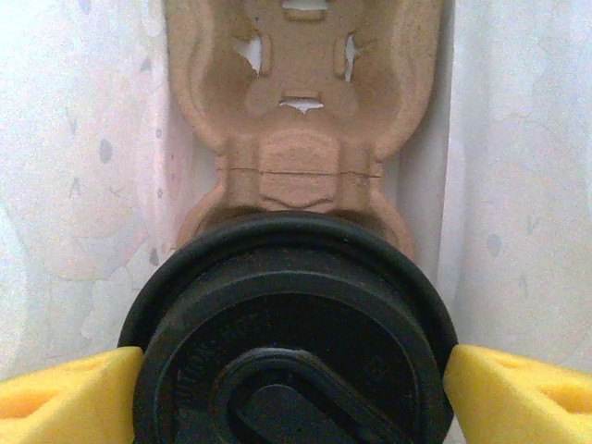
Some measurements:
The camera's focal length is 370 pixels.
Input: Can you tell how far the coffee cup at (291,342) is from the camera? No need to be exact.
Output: about 94 millimeters
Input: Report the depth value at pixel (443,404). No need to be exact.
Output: about 96 millimeters
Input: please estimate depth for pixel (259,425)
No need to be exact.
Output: about 95 millimeters
